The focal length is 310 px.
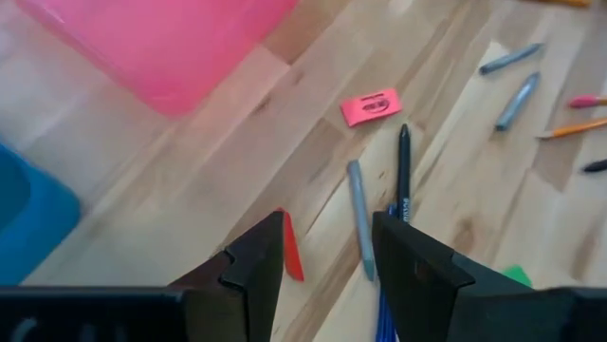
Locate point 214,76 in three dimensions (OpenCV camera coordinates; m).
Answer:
(-0.070, -0.074, 0.235)

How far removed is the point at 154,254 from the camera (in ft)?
0.646

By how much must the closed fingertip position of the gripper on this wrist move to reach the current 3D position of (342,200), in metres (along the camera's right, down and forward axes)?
(0.018, 0.002, 0.125)

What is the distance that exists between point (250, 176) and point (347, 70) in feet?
0.406

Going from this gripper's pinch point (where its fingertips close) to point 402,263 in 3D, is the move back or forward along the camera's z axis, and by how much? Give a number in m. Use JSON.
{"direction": "back", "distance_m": 0.029}

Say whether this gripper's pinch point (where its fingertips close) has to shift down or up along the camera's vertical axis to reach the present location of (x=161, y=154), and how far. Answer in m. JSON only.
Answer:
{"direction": "up", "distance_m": 0.032}

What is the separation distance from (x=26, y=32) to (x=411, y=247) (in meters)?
0.282

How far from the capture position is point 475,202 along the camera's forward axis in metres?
0.260

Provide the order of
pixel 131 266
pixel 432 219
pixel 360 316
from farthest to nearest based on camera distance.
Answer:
pixel 432 219 > pixel 360 316 > pixel 131 266

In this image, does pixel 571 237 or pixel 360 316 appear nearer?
pixel 360 316

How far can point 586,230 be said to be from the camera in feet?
0.914

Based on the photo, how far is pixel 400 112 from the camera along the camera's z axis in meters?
0.265

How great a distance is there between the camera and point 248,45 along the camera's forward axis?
247 mm

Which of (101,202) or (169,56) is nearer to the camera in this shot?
(101,202)

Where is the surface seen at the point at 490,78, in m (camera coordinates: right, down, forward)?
(0.180, -0.093, 0.297)

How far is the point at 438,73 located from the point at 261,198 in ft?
0.659

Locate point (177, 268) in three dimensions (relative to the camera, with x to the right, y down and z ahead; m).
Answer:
(-0.083, 0.061, 0.198)

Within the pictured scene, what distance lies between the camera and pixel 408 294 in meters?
0.079

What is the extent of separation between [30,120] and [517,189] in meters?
0.380

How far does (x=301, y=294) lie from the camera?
0.693ft

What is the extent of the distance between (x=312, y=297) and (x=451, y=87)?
0.731 ft

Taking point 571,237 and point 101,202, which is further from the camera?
point 571,237

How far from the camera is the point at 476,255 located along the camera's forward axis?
24.8 cm

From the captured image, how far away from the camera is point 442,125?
0.889 feet

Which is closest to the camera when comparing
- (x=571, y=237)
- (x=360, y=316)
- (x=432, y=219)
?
(x=360, y=316)

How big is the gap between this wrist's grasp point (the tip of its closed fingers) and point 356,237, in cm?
12.6

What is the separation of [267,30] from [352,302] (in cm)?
22.3
